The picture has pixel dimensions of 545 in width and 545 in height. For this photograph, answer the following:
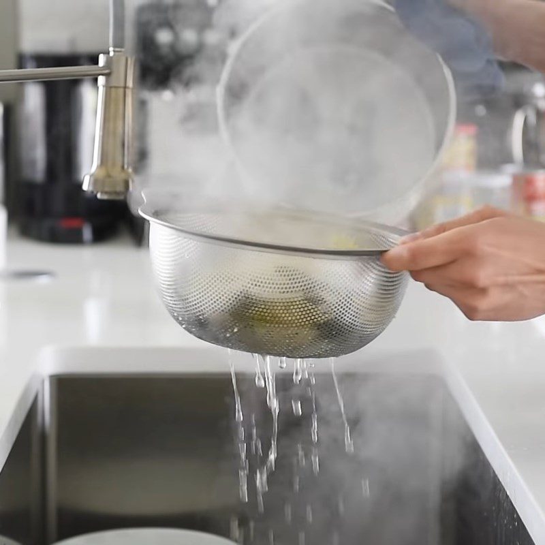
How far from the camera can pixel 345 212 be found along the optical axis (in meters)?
1.44

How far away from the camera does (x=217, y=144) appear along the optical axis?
1.83 metres

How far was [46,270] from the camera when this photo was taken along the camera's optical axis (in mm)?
1596

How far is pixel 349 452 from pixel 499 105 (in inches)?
42.0

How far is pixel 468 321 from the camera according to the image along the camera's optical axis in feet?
4.49

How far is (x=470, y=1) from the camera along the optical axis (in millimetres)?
1163

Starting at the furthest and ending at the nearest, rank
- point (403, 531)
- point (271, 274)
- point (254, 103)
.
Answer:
point (254, 103)
point (403, 531)
point (271, 274)

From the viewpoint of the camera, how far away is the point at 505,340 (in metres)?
1.27

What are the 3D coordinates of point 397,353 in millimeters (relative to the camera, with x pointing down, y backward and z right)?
(103, -1205, 158)

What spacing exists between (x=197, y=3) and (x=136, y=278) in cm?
58

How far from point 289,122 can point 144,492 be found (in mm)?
621

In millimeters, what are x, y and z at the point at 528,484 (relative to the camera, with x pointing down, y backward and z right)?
(174, -783, 211)

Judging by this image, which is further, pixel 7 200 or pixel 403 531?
pixel 7 200

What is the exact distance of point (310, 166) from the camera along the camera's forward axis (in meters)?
1.49

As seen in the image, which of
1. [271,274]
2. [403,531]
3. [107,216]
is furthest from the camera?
[107,216]

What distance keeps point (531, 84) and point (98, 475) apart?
1252mm

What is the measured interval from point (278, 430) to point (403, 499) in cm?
18

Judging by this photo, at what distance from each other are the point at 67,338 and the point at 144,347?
0.10 metres

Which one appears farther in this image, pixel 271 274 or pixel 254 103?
pixel 254 103

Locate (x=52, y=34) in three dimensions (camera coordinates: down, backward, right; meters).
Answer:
(-0.52, -2.10, -0.49)

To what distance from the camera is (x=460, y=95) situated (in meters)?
1.62

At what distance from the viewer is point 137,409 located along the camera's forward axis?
1208 millimetres

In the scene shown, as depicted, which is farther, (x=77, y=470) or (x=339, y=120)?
(x=339, y=120)
